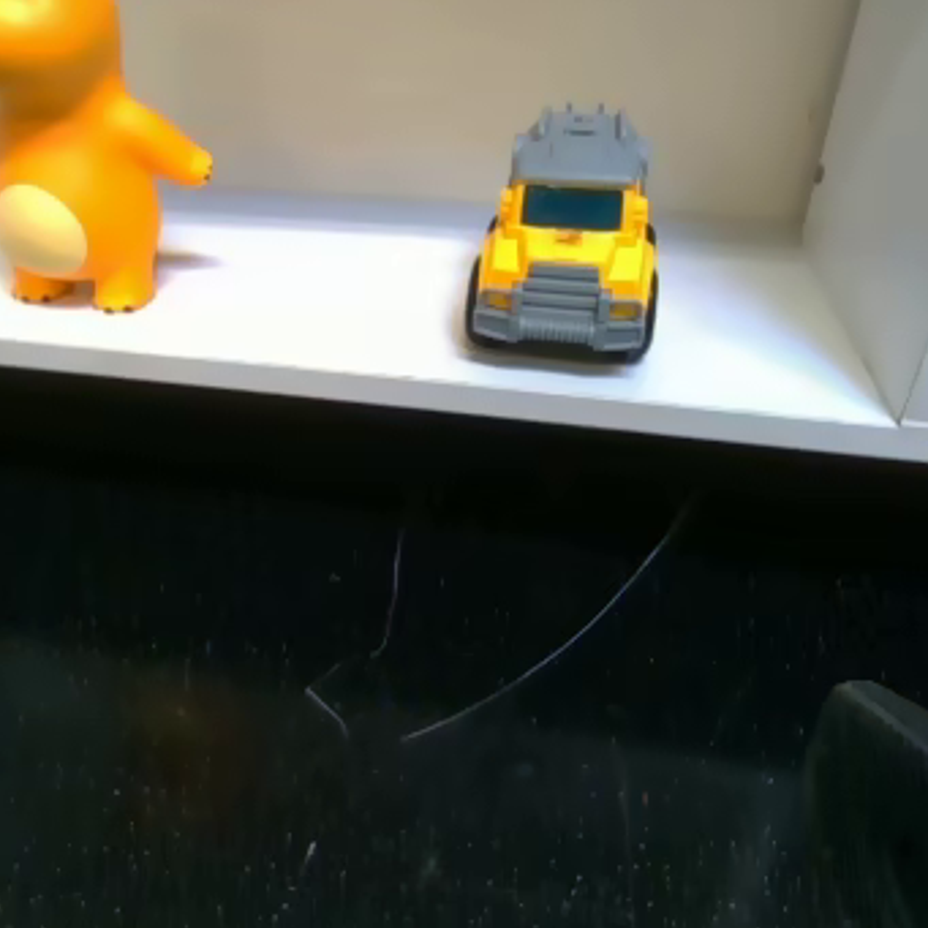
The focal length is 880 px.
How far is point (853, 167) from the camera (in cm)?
34.5
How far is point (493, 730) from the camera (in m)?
0.288
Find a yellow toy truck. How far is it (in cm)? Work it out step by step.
Location: (567, 284)
Edges: (493, 222), (655, 238)
Size in pixels = √((655 − 493)² + (238 − 222)²) = 163 px
Physical size ≈ 5.3 cm
Depth = focal length × physical size ÷ size in pixels = 880 × 5.3 ÷ 163 = 28.6 cm
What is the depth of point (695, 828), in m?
0.256
